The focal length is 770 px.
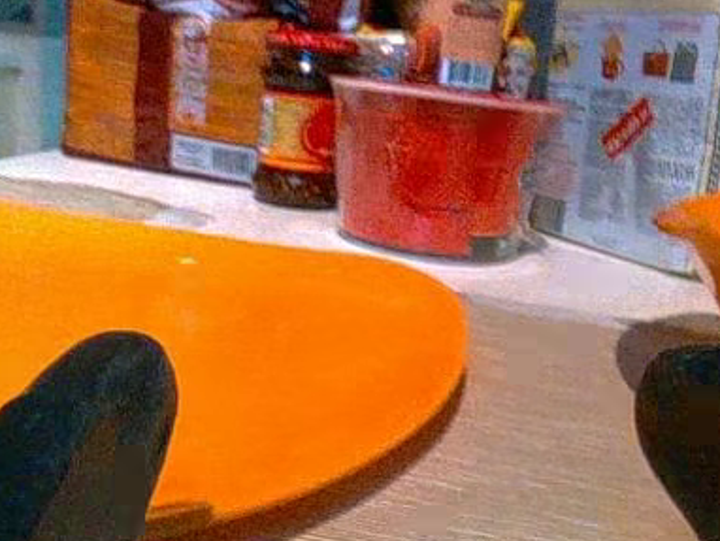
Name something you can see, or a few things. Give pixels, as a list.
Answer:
- plate (132, 306)

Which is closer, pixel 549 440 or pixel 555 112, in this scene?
pixel 549 440

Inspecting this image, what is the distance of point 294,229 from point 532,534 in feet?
0.958

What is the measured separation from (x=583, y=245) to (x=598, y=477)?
311 millimetres

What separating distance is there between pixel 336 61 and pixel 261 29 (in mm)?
72

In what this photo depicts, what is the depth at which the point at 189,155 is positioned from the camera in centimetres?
54.0

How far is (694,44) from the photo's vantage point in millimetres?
393

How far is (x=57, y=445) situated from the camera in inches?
2.70

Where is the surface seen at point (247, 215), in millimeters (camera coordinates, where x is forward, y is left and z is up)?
(447, 66, 32)

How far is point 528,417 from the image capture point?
214 millimetres

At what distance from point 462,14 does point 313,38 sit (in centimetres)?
10.1

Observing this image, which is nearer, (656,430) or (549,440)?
(656,430)

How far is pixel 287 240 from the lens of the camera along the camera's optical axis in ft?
1.313

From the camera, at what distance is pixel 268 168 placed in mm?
484

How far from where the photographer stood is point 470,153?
1.223ft

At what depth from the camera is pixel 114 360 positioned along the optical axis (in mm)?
87

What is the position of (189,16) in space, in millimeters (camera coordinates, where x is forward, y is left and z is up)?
(520, 115, 171)

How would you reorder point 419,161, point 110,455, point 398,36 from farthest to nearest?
point 398,36, point 419,161, point 110,455
